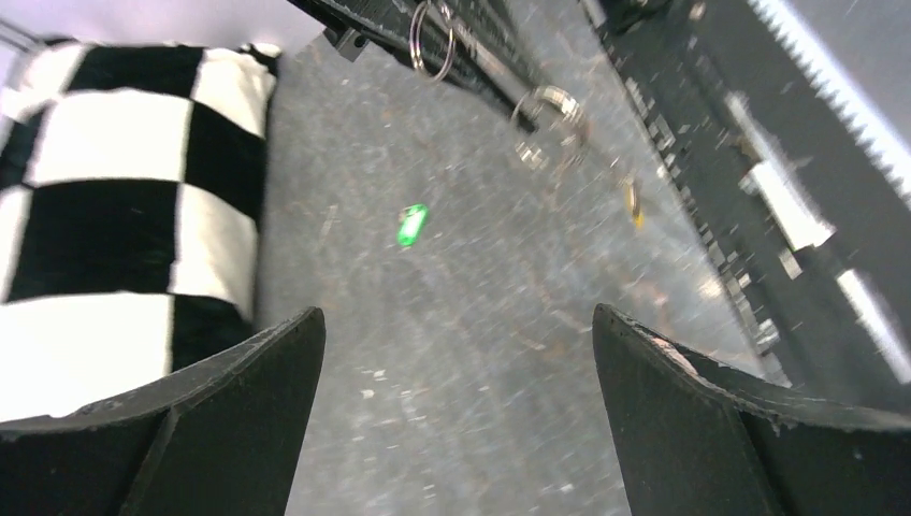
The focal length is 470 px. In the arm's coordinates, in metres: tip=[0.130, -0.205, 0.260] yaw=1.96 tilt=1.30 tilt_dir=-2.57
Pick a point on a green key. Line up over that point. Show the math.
Green key: pixel (416, 212)
Going straight down, the gripper lands at: (646, 382)
Gap right in the image ≈ -0.219 m
Gap up in the image ≈ 0.198 m
Image right, in the arm's axes = (cos(yaw), sin(yaw)) = (cos(1.96), sin(1.96)) = (-0.379, 0.925)
Image up, in the arm's axes = (-sin(yaw), cos(yaw)) = (-0.925, -0.379)
Move = gap right × image right + gap up × image up = -0.219 × (-0.379, 0.925) + 0.198 × (-0.925, -0.379) = (-0.100, -0.278) m
New position = tip + move = (0.130, -0.205) + (-0.100, -0.278) = (0.030, -0.483) m
Distance to move = √((-0.100)² + (-0.278)²) = 0.295 m
Lined up already (within 0.02 m)? 0.295 ≥ 0.02, so no
